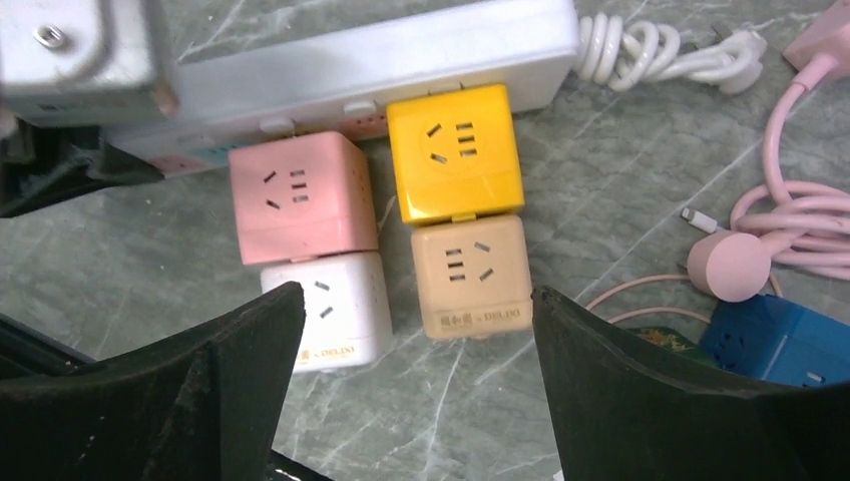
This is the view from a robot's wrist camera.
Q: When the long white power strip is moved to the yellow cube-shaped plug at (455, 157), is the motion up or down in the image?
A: Down.
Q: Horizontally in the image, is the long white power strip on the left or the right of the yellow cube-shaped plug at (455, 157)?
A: Left.
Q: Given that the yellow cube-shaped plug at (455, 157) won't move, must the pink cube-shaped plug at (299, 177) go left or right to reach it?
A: Right.
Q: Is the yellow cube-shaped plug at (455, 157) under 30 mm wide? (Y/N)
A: N.
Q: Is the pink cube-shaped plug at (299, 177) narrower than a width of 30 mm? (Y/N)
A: N.
